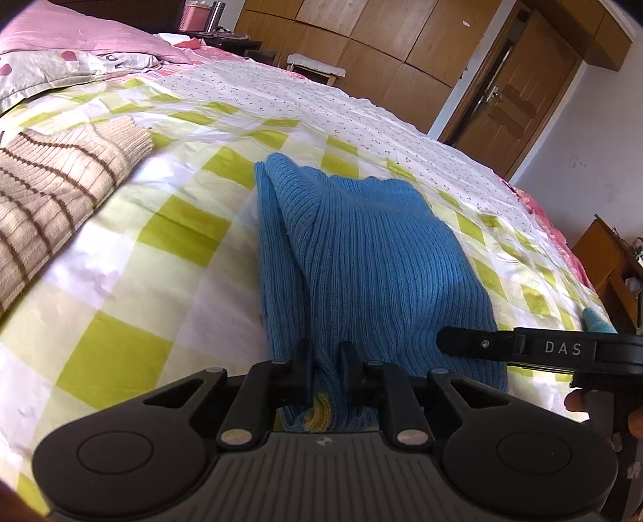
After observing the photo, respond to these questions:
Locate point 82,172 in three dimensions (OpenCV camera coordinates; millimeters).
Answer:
(-179, -79, 158)

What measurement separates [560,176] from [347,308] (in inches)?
116.64

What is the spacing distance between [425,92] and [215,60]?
1667 mm

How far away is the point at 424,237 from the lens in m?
0.22

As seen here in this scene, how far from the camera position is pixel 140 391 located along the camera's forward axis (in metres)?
0.13

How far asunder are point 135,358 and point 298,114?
565mm

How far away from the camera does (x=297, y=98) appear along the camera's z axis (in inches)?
26.28

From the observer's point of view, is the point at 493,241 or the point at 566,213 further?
the point at 566,213

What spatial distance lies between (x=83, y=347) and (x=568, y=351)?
261mm

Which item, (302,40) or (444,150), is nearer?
(444,150)

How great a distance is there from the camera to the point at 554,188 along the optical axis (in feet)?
6.70

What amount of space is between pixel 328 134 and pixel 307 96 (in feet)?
1.11

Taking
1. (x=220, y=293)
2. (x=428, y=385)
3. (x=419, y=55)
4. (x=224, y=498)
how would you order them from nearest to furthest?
(x=224, y=498) → (x=428, y=385) → (x=220, y=293) → (x=419, y=55)

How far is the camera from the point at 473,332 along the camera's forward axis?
0.17 metres

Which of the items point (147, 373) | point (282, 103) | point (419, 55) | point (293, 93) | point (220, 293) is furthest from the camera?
point (419, 55)

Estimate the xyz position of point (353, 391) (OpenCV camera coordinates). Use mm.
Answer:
(10, 39, 99)

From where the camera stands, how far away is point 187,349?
0.516 ft

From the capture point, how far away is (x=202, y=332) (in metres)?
0.17

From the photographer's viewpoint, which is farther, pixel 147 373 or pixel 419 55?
pixel 419 55

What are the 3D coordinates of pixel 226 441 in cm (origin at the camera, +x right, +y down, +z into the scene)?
(-2.1, 3.6, 5.7)

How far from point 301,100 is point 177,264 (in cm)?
65.7

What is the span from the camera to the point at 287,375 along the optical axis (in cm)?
10.3

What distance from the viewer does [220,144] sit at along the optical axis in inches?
11.82
